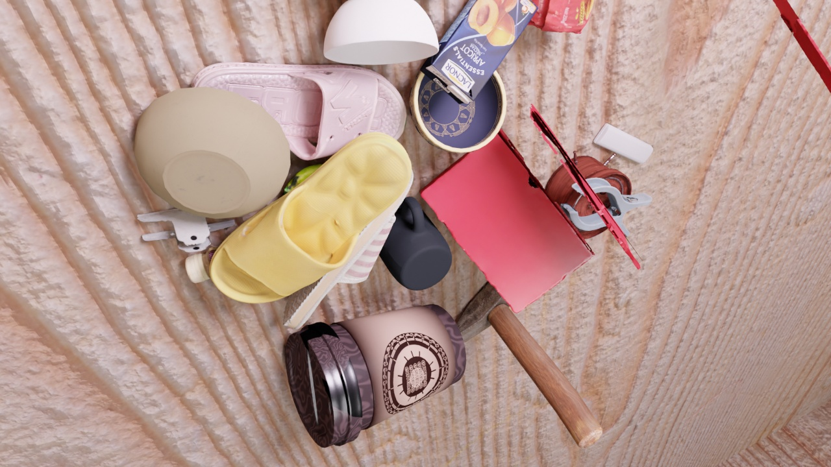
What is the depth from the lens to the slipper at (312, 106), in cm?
62.7
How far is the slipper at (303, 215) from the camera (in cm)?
63.9
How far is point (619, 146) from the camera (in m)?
0.92
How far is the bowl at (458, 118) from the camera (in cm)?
69.4
